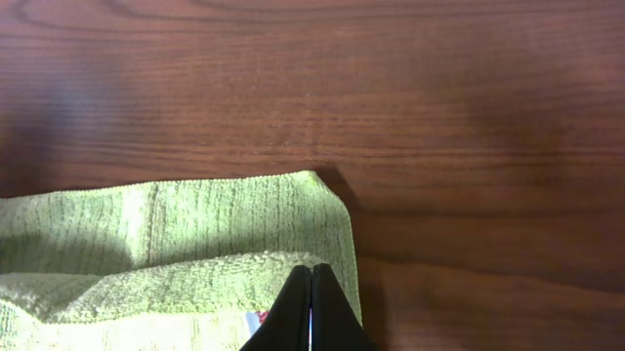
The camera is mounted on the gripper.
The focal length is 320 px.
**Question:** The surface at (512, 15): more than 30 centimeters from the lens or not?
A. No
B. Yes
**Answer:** A

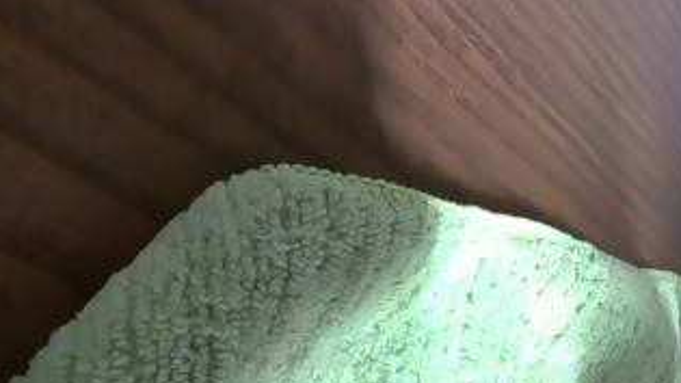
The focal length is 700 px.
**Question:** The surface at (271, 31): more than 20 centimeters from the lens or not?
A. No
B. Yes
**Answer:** A

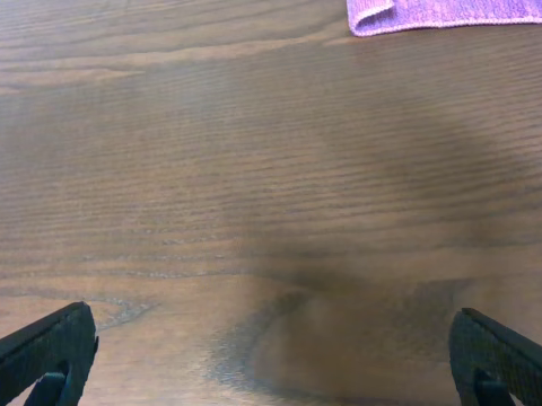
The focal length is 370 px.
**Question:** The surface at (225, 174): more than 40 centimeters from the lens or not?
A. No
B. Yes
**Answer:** A

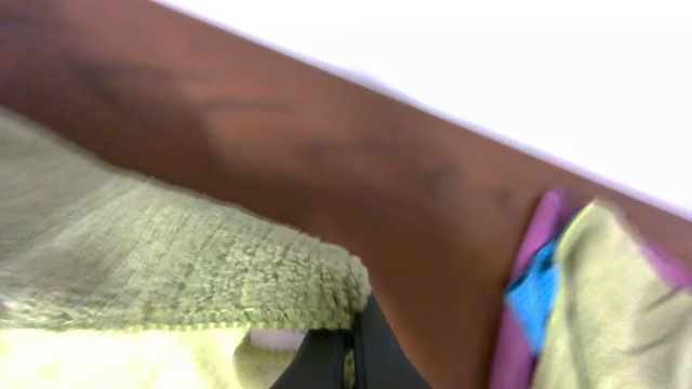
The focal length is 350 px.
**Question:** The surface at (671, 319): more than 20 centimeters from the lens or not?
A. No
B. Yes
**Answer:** B

